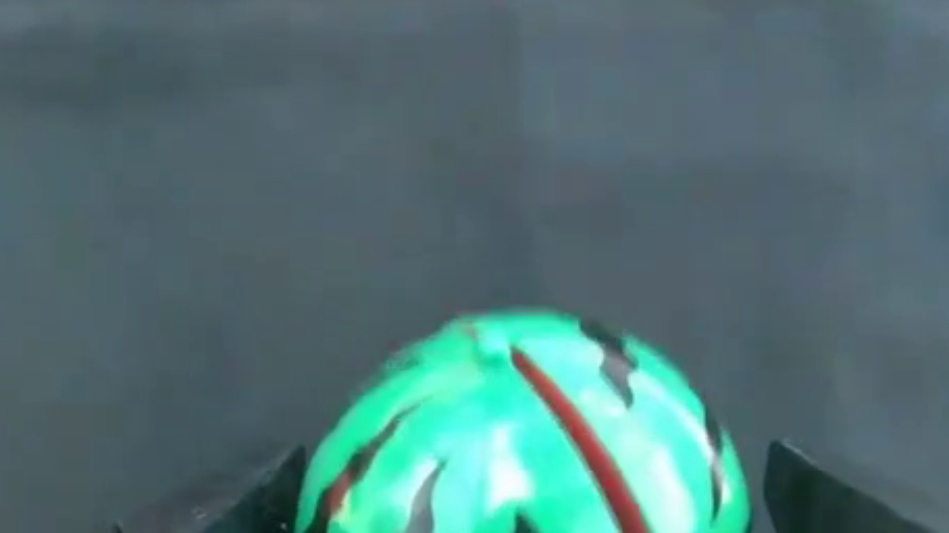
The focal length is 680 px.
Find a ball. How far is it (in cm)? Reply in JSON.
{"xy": [521, 523], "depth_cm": 7.2}
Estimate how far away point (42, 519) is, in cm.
11.5
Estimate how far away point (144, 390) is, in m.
0.120
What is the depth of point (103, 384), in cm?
11.9
